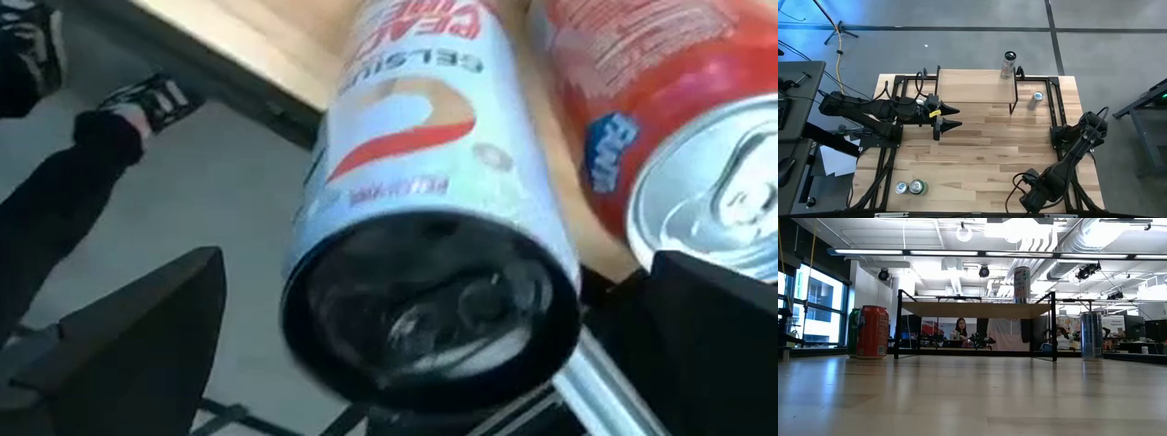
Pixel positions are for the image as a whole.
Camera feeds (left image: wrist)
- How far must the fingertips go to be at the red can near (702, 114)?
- Around 6cm, I'd say.
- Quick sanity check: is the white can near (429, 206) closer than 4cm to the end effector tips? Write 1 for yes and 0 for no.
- 1
